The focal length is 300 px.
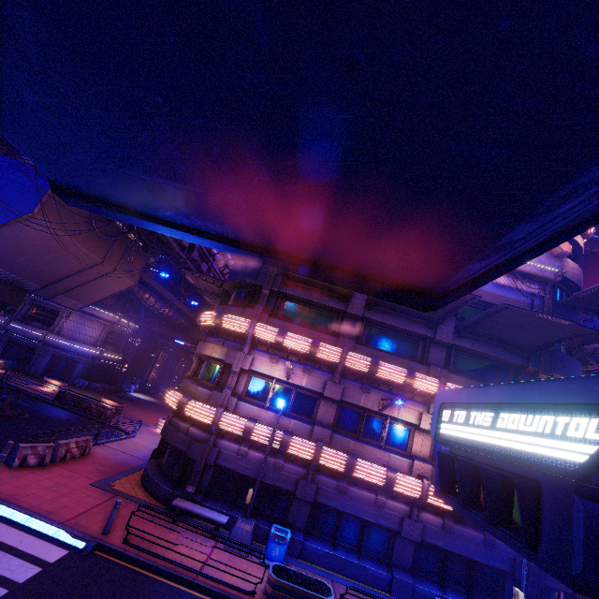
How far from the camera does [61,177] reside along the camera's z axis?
7.27 feet

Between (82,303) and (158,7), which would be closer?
(158,7)

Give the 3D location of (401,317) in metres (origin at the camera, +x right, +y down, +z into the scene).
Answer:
(5.76, 1.03, 16.84)

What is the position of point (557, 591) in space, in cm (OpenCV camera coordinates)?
(1180, 1334, 1370)

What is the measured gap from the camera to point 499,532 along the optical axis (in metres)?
3.13

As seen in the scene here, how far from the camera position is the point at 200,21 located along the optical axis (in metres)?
0.92

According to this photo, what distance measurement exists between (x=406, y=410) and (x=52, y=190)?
1623 centimetres

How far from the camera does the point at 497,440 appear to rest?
365cm

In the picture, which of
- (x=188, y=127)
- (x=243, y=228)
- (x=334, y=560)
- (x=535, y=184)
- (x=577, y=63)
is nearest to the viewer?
(x=577, y=63)

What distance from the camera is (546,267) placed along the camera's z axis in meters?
16.1

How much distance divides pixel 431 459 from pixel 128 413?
2846cm

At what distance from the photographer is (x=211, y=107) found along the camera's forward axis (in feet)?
3.95

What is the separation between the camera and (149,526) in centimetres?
1188

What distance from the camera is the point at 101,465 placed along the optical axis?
1594cm

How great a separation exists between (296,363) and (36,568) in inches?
443

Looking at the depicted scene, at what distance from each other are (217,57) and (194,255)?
26809mm

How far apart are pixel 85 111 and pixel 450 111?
164 cm

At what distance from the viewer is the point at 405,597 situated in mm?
12719

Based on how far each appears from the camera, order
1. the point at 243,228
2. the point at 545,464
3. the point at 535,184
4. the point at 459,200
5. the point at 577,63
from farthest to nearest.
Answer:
the point at 545,464
the point at 243,228
the point at 459,200
the point at 535,184
the point at 577,63

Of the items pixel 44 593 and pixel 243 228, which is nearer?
pixel 243 228

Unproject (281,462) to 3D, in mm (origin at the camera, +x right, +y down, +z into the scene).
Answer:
(-876, 7843, 14383)

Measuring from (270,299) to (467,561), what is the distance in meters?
15.6

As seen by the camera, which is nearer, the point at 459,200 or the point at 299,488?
the point at 459,200
